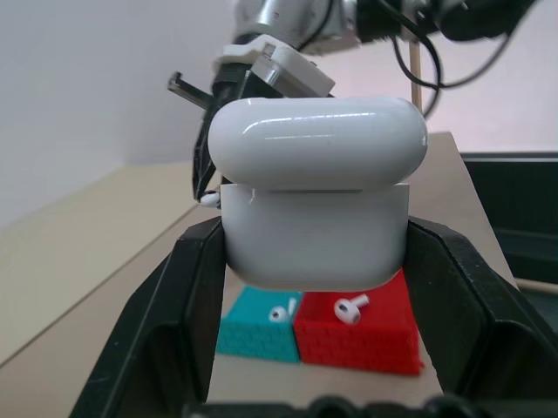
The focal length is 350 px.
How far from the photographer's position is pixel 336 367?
21.2 centimetres

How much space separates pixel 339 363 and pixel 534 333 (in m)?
0.172

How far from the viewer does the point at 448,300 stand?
6.9 centimetres

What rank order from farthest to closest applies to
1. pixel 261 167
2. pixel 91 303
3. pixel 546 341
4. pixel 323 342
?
pixel 91 303, pixel 323 342, pixel 261 167, pixel 546 341

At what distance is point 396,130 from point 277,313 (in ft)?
0.661

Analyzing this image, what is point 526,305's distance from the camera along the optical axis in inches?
2.37

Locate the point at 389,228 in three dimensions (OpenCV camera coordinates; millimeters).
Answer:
(28, 5, 86)

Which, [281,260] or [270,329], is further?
[270,329]

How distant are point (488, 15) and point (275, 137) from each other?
0.284 m

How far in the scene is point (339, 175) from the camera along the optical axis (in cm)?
7.5

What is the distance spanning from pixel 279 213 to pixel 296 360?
16.4cm

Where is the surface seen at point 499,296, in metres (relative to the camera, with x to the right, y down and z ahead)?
(0.039, 0.015, 0.061)

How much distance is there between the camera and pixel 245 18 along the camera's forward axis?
0.254m

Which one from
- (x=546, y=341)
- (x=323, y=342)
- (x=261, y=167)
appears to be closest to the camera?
(x=546, y=341)

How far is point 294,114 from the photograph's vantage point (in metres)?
0.074

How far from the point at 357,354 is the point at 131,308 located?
0.174 meters

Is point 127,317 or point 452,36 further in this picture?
point 452,36

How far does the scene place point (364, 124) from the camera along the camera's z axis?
0.072 metres

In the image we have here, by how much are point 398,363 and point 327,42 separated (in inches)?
9.80

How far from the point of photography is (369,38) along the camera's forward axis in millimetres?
292

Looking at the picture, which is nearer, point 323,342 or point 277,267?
point 277,267

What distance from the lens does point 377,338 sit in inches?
7.75

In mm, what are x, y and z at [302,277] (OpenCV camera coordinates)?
(6, 17, 89)
